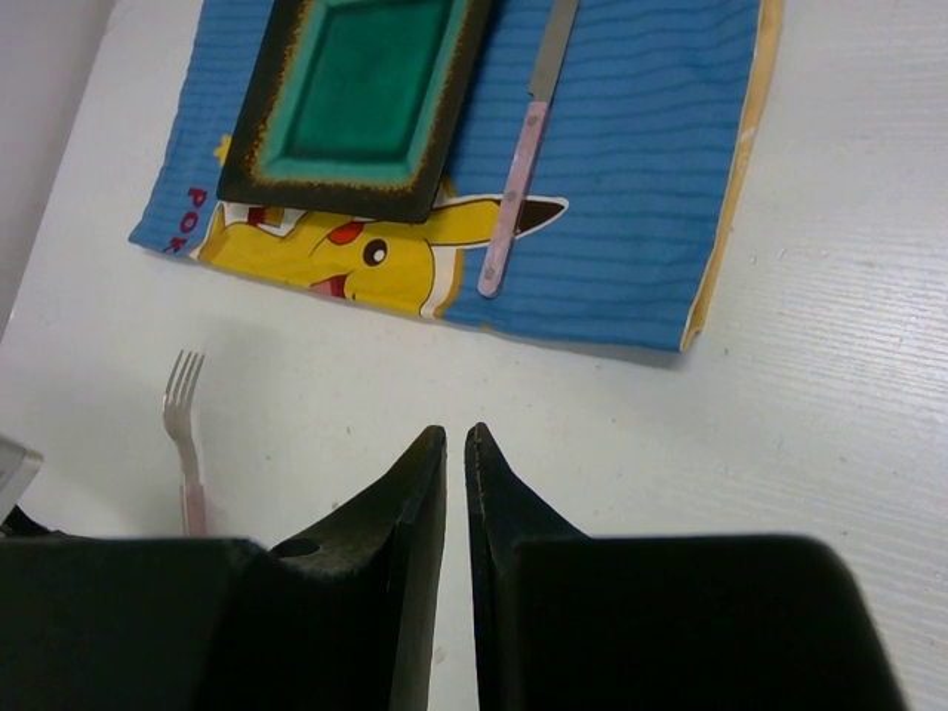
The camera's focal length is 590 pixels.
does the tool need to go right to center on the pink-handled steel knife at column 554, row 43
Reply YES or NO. YES
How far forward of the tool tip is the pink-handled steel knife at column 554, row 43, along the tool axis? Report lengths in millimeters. 274 millimetres
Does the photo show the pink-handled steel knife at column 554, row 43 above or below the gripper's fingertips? above
